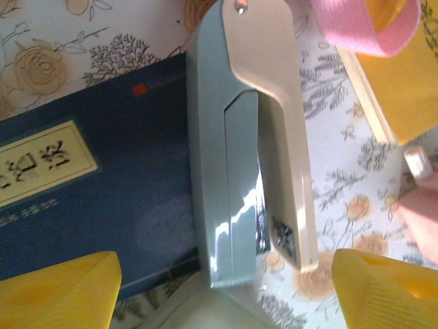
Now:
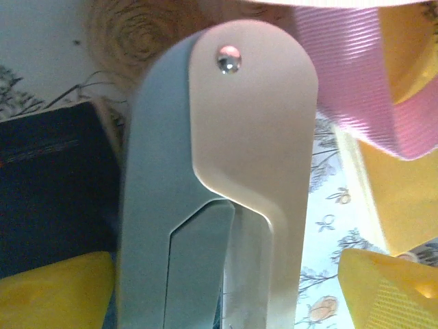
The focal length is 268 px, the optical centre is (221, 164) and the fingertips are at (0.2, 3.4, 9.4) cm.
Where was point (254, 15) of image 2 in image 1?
out of view
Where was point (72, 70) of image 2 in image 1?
[176, 38]
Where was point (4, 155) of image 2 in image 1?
[148, 85]
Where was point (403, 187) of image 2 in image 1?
[399, 89]
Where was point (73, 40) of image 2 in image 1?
[176, 20]
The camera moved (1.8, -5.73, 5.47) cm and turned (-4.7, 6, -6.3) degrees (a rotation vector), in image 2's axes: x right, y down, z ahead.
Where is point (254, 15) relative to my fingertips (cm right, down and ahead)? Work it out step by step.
In image 1: out of view, so can't triangulate
Depth by eye ≈ 9.7 cm
Right of the camera = (x − centre x) × depth / focal length = (254 − 221) × 9.7 / 268 = 1.2 cm
Down from the camera = (y − centre y) × depth / focal length = (15 − 164) × 9.7 / 268 = -5.4 cm
Offset = (right, down, depth) − fingertips = (1.2, -5.4, 9.7) − (0.2, 3.4, 9.4) = (1.0, -8.8, 0.3) cm
Is that point where the fingertips would close? no
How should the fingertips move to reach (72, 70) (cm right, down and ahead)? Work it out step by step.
In image 1: (176, 38)
Lens distortion: small
Corrected for the turn = (176, 38) rotated by (4.7, -6, 6.3) degrees = (160, 1)
Parallax in x = 160 − 72 = 88 px
Pixels from centre = 160 − 221 = -61 px
Depth = (focal length × move right − pixels from centre × move ahead) / parallax = (268 × 1.8 − (-61) × 5.47) / 88 = (482.4 − (-333.67)) / 88 = 816.07 / 88 = 9.3 cm
Right of the camera = (x − centre x) × depth / focal length = (72 − 221) × 9.3 / 268 = -5.2 cm
Down from the camera = (y − centre y) × depth / focal length = (70 − 164) × 9.3 / 268 = -3.3 cm
Offset = (right, down, depth) − fingertips = (-5.2, -3.3, 9.3) − (0.2, 3.4, 9.4) = (-5.4, -6.7, -0.1) cm
Is that point where the fingertips would close? no
